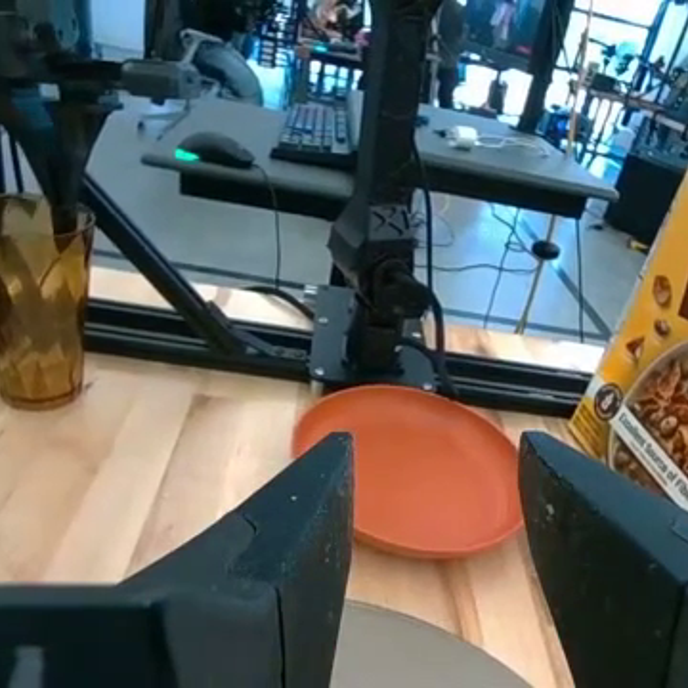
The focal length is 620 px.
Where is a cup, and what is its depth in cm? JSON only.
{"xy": [27, 258], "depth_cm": 44.6}
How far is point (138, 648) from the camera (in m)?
0.034
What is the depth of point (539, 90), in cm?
137.8
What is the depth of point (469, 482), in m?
0.511
